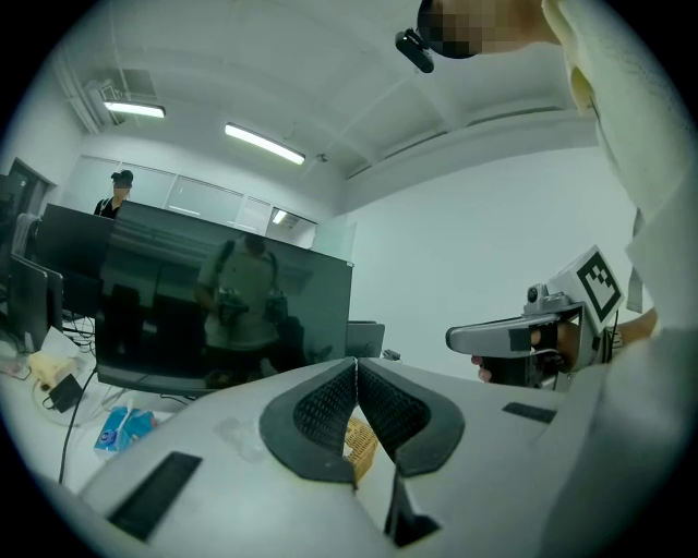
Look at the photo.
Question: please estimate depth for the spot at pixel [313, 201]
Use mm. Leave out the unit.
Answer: 2983

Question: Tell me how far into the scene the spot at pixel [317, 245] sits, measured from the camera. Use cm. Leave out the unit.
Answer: 293.9

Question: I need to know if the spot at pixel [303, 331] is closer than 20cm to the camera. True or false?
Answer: false

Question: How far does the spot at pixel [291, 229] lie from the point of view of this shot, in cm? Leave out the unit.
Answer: 296.2

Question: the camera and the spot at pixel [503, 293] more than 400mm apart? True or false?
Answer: true

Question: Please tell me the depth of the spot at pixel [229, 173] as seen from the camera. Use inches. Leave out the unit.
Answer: 79.7

